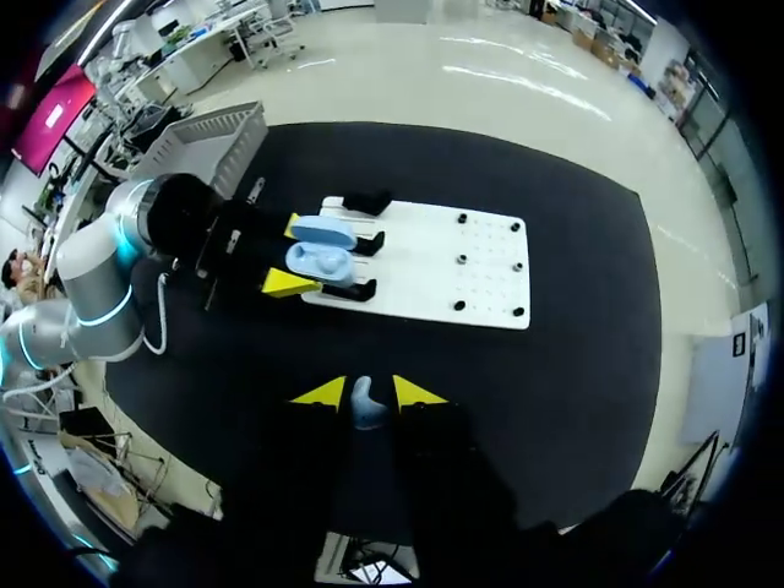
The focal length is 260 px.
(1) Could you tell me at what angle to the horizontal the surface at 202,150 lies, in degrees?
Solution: About 3 degrees.
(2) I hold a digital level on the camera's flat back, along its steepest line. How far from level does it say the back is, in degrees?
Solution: About 14 degrees.
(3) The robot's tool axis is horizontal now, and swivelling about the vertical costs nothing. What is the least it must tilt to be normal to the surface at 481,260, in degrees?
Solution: About 88 degrees.
